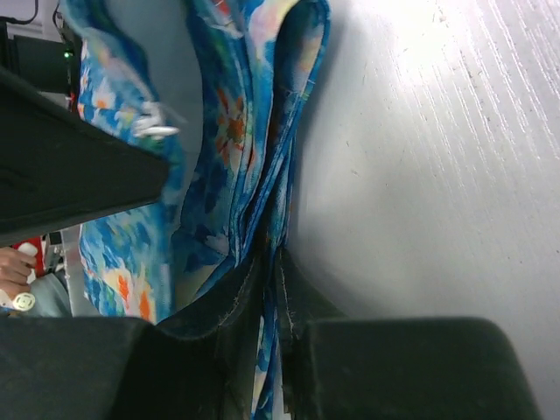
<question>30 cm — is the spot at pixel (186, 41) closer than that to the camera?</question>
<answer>Yes</answer>
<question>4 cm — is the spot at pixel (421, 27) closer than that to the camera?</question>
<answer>No</answer>
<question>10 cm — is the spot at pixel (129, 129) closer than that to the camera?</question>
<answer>No</answer>
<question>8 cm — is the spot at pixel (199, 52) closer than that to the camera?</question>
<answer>No</answer>
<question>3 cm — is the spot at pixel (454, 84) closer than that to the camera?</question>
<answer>No</answer>
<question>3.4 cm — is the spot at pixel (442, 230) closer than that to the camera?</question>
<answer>No</answer>
